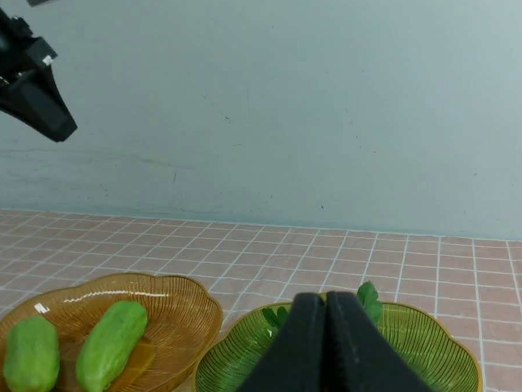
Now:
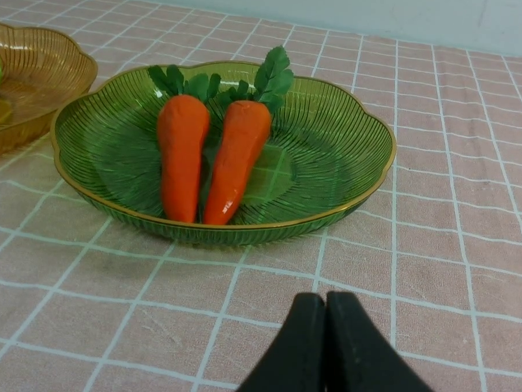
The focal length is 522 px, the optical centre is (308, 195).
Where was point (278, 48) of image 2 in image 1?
[366, 282]
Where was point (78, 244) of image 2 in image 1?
out of view
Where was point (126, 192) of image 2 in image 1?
out of view
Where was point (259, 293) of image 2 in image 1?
out of view
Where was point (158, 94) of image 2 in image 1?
[270, 329]
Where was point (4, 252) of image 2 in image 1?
out of view
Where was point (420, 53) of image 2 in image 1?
[496, 251]
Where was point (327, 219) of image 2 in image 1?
out of view
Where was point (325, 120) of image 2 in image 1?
[414, 342]
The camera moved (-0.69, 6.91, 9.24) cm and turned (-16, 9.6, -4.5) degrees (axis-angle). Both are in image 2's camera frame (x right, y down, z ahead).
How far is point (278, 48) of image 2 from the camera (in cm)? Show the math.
Same point in image 1: (366, 282)
Lens distortion: small
Corrected for the turn = (366, 282) rotated by (16, -9.6, 4.5) degrees = (276, 136)
Disparity in y = 136 - 48 = 88 px
Pixels from centre = 136 - 195 = -59 px
Depth = (focal length * move down - pixels from centre * move ahead) / disparity = (522 * 6.91 - (-59) * 9.24) / 88 = (3607.02 - (-545.16)) / 88 = 4152.18 / 88 = 47.2 cm
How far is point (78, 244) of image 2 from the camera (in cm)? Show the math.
Same point in image 1: out of view, so can't triangulate
Estimated depth ≈ 33.0 cm
